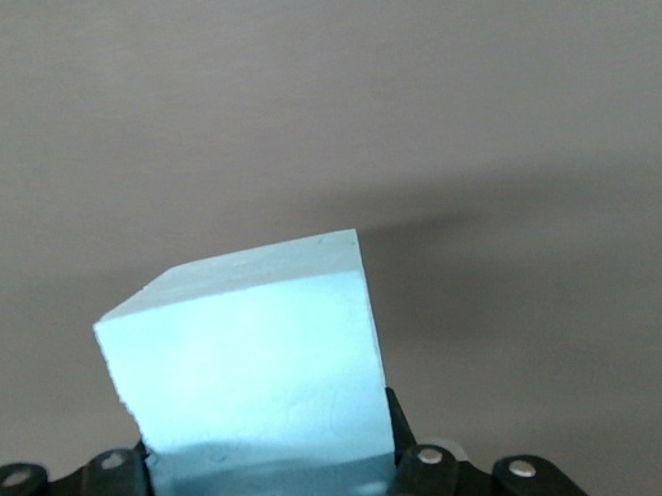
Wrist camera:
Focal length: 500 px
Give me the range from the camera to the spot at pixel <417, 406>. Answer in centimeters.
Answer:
34.4
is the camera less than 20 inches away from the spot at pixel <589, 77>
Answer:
yes
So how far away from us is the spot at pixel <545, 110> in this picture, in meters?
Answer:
0.294
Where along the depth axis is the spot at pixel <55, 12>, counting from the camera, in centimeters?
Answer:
27.8
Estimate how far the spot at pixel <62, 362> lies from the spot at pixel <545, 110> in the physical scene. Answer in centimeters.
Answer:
35.2
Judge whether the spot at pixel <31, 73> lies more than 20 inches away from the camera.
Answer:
no
